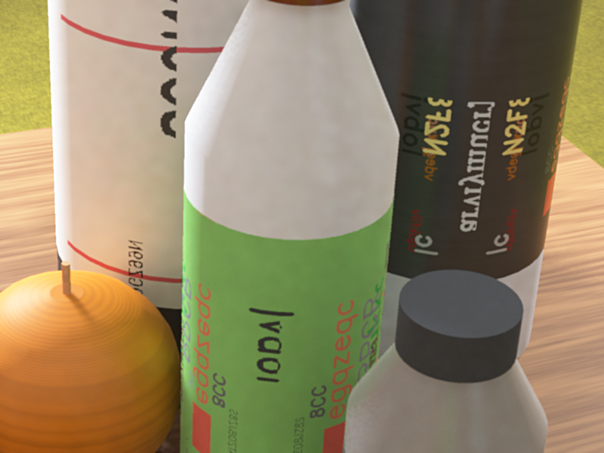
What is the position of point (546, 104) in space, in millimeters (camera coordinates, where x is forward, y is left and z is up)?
(481, -78, 39)

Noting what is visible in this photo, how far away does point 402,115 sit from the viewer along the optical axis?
47.7 cm

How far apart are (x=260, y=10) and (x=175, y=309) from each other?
132 millimetres

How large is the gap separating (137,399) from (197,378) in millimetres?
20

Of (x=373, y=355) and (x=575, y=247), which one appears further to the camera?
(x=575, y=247)

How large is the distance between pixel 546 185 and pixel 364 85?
0.134 metres

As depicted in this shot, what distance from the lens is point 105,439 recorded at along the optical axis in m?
0.431

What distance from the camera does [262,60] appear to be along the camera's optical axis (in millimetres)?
380

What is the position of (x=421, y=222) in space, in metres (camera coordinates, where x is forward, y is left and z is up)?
(0.492, -0.039, 0.001)

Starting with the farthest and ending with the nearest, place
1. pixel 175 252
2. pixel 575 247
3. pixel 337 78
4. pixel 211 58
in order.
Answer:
pixel 575 247 > pixel 175 252 > pixel 211 58 > pixel 337 78

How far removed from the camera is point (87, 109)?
1.498ft

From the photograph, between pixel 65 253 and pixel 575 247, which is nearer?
pixel 65 253

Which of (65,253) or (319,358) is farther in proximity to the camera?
(65,253)

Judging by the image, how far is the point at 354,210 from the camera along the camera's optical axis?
1.287 ft

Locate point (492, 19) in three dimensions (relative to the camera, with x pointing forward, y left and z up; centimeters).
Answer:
(45.5, -5.8, 6.3)

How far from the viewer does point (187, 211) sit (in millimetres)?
408

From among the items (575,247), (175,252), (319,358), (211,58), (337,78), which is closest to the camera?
(337,78)

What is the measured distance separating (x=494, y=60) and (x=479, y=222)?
0.058m

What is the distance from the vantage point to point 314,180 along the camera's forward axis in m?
0.382

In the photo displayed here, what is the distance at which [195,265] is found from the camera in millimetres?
411

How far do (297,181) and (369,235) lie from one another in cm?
3.0

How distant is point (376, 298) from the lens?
1.371 feet

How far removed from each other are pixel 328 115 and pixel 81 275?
111 millimetres
